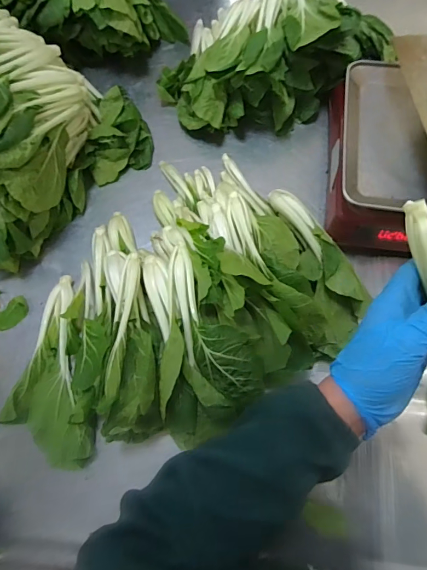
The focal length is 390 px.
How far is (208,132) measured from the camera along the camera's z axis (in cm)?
66.8

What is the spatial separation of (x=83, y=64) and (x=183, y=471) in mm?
740

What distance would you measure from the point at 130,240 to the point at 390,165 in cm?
39.1

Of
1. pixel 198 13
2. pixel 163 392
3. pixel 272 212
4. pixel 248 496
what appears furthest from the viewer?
pixel 198 13

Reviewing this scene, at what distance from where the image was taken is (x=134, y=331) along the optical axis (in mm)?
518

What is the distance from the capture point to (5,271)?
1.978 feet

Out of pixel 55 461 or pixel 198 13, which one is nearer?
pixel 55 461

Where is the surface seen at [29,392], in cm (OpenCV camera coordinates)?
(-24.7, 14.5, 53.9)

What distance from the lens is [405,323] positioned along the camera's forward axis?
0.263 m

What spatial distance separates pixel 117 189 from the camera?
26.03 inches

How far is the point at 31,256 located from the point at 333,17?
582 mm

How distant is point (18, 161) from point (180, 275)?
250 millimetres

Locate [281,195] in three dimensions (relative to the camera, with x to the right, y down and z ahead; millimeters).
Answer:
(109, -140, 603)

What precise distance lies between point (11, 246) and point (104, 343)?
7.91 inches

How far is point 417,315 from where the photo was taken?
264mm

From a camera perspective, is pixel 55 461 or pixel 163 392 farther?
pixel 55 461

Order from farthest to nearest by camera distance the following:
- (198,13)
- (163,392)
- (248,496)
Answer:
(198,13) > (163,392) > (248,496)

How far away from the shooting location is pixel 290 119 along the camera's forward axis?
665mm

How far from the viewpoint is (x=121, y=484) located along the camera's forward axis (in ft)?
1.699

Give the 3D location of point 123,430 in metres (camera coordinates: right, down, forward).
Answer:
(-0.102, 0.167, 0.454)

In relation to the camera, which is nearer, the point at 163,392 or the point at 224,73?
the point at 163,392

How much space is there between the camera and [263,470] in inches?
11.68

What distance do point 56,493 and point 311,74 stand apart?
0.718 meters
